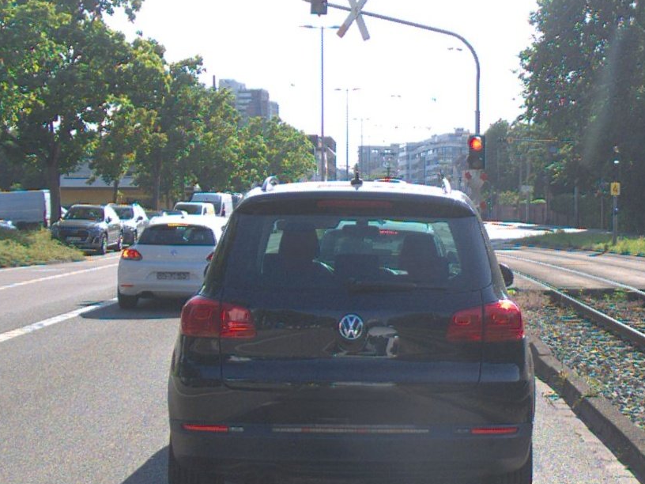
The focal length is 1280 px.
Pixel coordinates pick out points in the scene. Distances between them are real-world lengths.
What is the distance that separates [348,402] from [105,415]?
4275 mm

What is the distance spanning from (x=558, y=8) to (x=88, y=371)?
199 feet

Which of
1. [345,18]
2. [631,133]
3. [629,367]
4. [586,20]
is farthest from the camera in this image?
[586,20]

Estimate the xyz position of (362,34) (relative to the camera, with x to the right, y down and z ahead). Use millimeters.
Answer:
(914, -4505, 28982)

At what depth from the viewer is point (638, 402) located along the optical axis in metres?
10.3

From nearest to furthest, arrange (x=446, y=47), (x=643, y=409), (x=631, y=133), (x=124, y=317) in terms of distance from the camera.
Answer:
(x=643, y=409), (x=124, y=317), (x=446, y=47), (x=631, y=133)

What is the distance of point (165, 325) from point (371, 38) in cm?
1330

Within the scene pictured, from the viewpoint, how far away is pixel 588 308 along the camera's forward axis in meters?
18.9

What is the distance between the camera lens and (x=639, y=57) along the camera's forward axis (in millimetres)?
67679

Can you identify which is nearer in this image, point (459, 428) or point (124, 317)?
point (459, 428)

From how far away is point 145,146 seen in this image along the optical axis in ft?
203

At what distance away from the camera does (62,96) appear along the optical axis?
4826 centimetres

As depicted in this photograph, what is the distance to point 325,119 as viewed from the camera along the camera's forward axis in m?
64.2

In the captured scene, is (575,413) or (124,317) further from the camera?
(124,317)

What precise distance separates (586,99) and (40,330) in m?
58.2

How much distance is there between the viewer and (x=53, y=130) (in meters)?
51.7

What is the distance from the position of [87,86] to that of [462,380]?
42355mm

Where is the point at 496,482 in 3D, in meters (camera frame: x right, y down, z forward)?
(0.80, 1.05, 5.82)

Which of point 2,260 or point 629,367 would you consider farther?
point 2,260

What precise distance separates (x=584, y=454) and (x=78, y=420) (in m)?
3.66

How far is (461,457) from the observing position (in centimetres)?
575

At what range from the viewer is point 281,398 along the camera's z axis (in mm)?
5721

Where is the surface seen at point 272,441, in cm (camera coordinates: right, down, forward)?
(-22, 86, 583)
